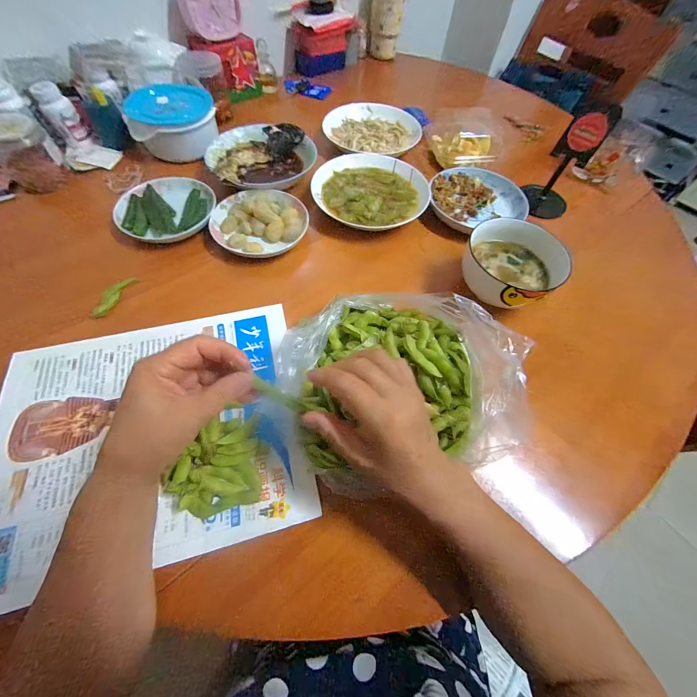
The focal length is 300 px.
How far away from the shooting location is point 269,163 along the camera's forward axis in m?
0.576

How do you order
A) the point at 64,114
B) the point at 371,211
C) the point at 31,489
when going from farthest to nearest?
1. the point at 64,114
2. the point at 371,211
3. the point at 31,489

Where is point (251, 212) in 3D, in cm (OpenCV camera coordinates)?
(-15.3, -21.6, 47.2)

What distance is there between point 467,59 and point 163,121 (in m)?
1.129

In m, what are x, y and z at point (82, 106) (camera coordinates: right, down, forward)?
(-0.513, -0.467, 0.573)

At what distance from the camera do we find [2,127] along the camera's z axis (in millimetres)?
475

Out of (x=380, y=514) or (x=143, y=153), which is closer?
(x=380, y=514)

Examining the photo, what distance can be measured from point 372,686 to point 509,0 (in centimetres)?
165.4

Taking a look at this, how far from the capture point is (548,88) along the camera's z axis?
1073 mm

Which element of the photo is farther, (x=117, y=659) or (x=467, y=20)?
(x=467, y=20)

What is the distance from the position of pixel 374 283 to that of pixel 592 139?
414 millimetres

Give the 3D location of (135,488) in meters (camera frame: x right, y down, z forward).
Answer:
(-0.162, 0.106, 0.225)

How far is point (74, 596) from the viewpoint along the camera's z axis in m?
0.211

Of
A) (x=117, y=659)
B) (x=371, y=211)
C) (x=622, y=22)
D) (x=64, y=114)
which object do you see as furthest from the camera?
(x=622, y=22)

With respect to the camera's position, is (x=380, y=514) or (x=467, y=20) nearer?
(x=380, y=514)

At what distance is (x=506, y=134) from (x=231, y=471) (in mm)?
968

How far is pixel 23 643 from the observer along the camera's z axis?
0.197 m

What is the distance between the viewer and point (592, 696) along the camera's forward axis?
0.702 feet

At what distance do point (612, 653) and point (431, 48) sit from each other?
1.611m

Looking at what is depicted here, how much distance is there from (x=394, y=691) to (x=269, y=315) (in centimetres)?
40.8

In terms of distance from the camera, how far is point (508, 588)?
0.869ft

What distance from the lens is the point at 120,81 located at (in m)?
0.617

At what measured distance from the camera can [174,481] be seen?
298mm
